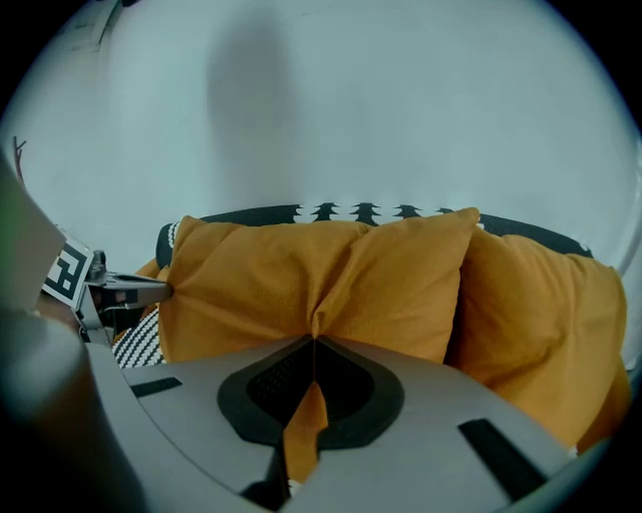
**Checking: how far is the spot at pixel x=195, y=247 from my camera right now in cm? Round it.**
18

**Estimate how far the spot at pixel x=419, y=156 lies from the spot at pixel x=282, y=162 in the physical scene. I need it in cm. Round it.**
22

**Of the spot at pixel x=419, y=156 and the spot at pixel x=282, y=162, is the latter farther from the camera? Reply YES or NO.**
YES

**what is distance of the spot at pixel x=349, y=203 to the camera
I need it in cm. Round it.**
23

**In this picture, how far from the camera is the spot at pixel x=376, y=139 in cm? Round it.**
17

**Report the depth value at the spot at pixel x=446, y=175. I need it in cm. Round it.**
16

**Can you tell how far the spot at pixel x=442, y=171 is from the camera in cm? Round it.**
16

